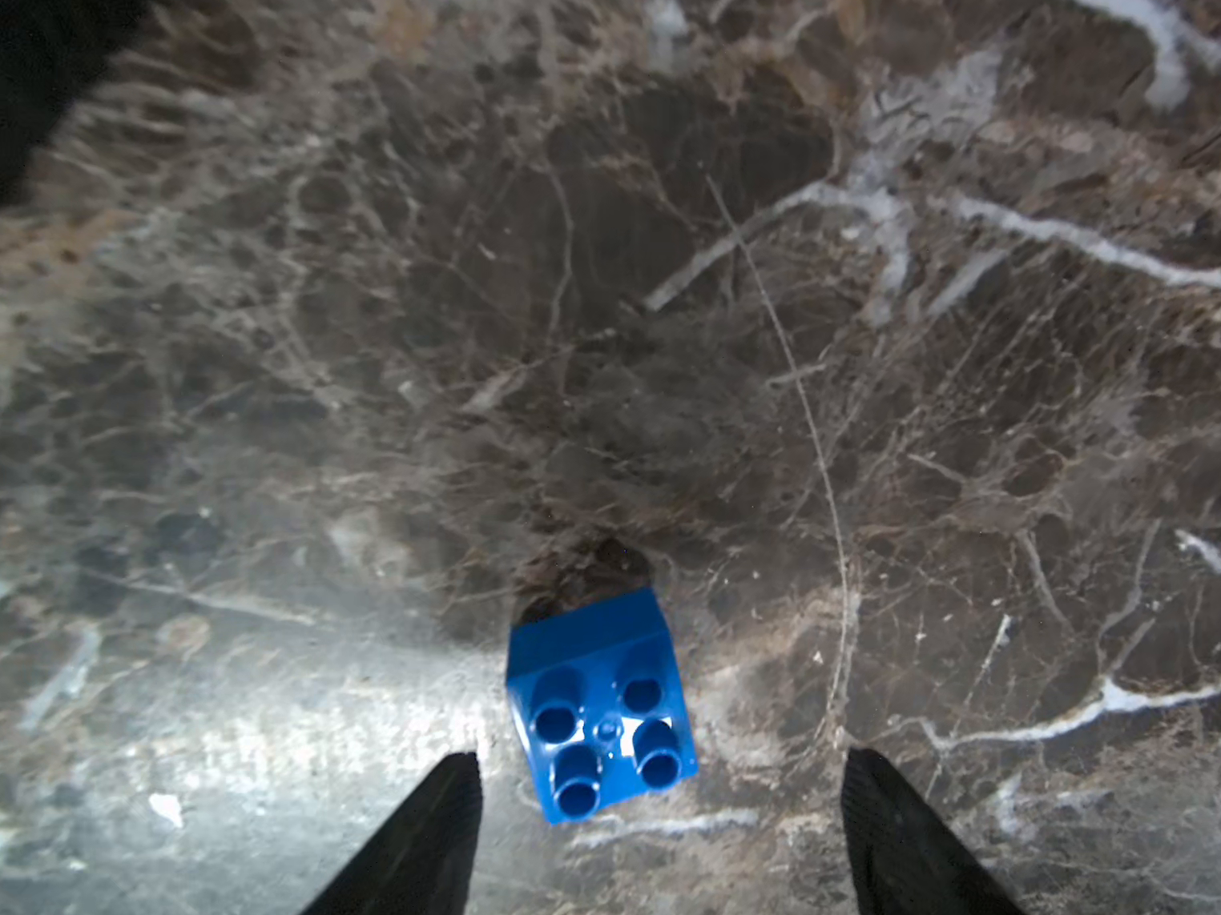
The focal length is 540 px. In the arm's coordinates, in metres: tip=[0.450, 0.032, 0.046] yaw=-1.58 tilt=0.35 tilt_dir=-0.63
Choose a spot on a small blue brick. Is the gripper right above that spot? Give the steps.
Small blue brick: at (593, 679)
Where the gripper would land: (645, 744)
Offset right in the image: about -0.010 m
Offset up in the image: about 0.013 m
Image right, in the arm's axes = (cos(yaw), sin(yaw)) = (cos(-1.58), sin(-1.58)) = (-0.009, -1.000)
Image up, in the arm's axes = (-sin(yaw), cos(yaw)) = (1.000, -0.009)
Move = offset right * image right + offset up * image up = -0.010 * (-0.009, -1.000) + 0.013 * (1.000, -0.009) = (0.013, 0.010) m
New position = tip + move = (0.450, 0.032) + (0.013, 0.010) = (0.463, 0.042) m
Length of the move = sqrt(0.013^2 + 0.010^2) = 0.016 m
Lined up (within 0.02 m)? 0.016 < 0.02, so yes
